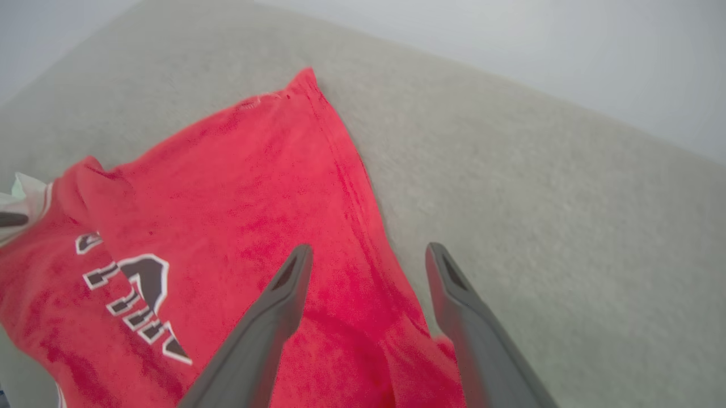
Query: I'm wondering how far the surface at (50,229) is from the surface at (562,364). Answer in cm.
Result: 38.9
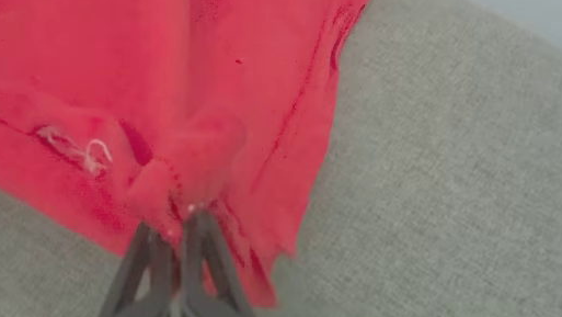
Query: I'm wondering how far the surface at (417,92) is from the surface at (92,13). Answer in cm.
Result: 14.6
